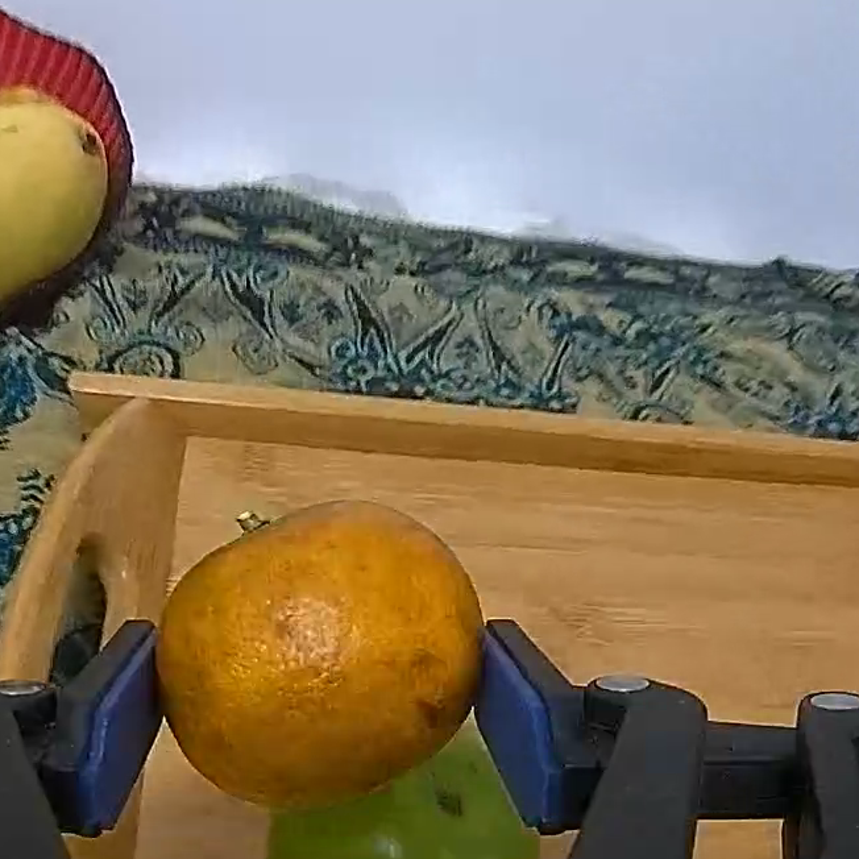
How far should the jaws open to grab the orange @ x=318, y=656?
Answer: Maybe 0.050 m.
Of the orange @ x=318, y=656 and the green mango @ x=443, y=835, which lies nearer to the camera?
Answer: The orange, it seems.
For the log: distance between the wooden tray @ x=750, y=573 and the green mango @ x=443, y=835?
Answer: Straight line: 0.200 m.
